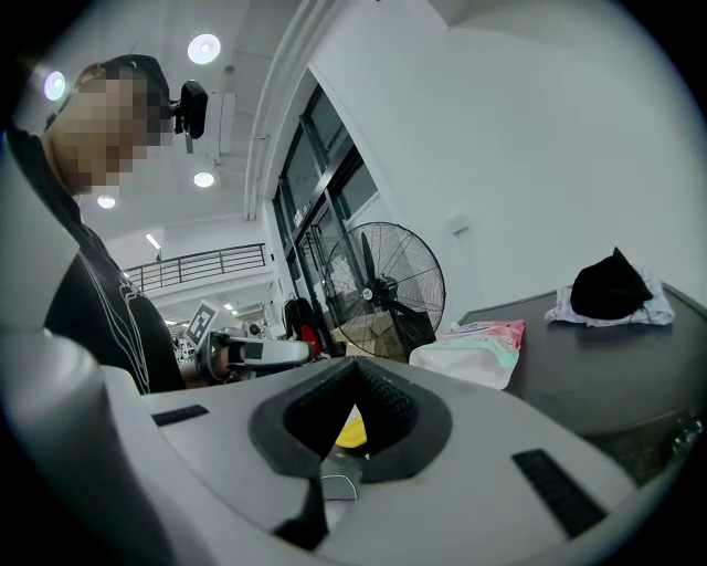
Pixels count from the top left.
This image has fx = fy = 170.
Operator: what is distance of the pouch seen at [474, 349] to the camera
Answer in a sentence.
Robot: The distance between the camera and the pouch seen at [474, 349] comes out to 213 mm.
Operator: Tell me the distance from the camera to the surface at [289, 287]. Answer in a sentence.
Robot: Seen from the camera, the surface at [289, 287] lies at a depth of 4377 mm.
Operator: How far away from the viewer does the surface at [349, 145] sit? Answer in a sentence.
Robot: The z-distance from the camera to the surface at [349, 145] is 1637 mm.
